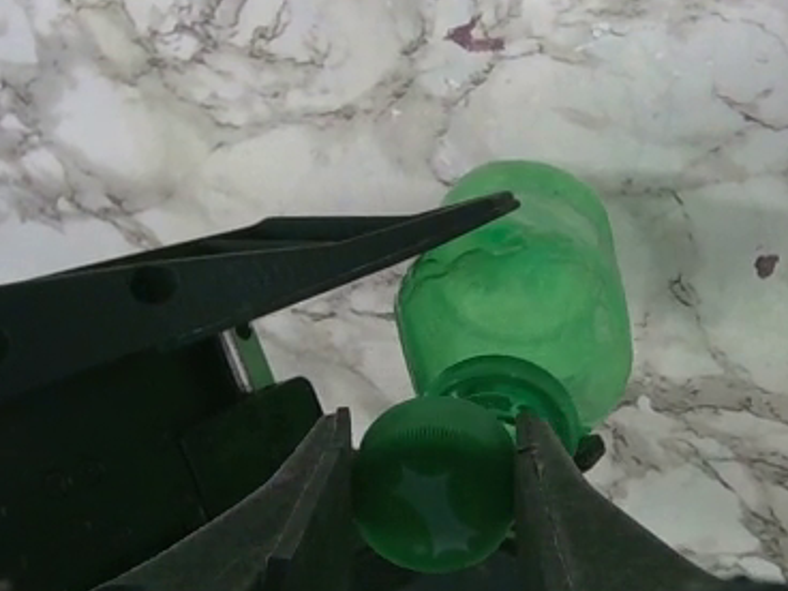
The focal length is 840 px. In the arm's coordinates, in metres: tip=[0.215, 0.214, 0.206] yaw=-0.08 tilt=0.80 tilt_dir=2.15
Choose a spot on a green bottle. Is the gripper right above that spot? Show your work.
Green bottle: at (510, 313)
Spot straight below the gripper: (524, 388)
Gap right in the image ≈ -0.014 m
Gap up in the image ≈ 0.010 m
Image right, in the arm's axes = (cos(yaw), sin(yaw)) = (cos(-0.08), sin(-0.08)) = (0.997, -0.080)
Image up, in the arm's axes = (-sin(yaw), cos(yaw)) = (0.080, 0.997)
Move = gap right × image right + gap up × image up = -0.014 × (0.997, -0.080) + 0.010 × (0.080, 0.997) = (-0.013, 0.011) m
Goal = tip + move = (0.215, 0.214) + (-0.013, 0.011) = (0.202, 0.225) m
Length of the move = √((-0.013)² + 0.011²) = 0.017 m
Lined up (within 0.02 m)? 0.017 < 0.02, so yes
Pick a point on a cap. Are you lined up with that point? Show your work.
Cap: at (435, 459)
Spot straight below the gripper: (524, 388)
Gap right in the image ≈ 0.005 m (as if seen from straight overhead; perspective puts the point's pixel left of the landing spot)
Gap up in the image ≈ -0.001 m
Image right, in the arm's axes = (cos(yaw), sin(yaw)) = (cos(-0.08), sin(-0.08)) = (0.997, -0.080)
Image up, in the arm's axes = (-sin(yaw), cos(yaw)) = (0.080, 0.997)
Move = gap right × image right + gap up × image up = 0.005 × (0.997, -0.080) + (-0.001) × (0.080, 0.997) = (0.005, -0.001) m
Goal = tip + move = (0.215, 0.214) + (0.005, -0.001) = (0.220, 0.213) m
Length of the move = √(0.005² + (-0.001)²) = 0.005 m
Lined up (within 0.02 m)? 0.005 < 0.02, so yes
